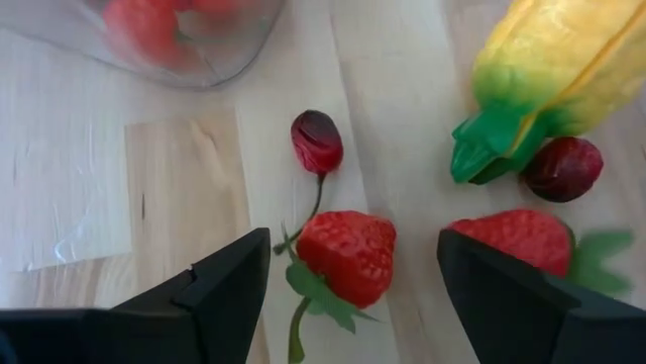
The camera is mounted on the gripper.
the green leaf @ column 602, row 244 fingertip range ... 4 in.
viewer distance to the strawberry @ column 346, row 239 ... 4 in.
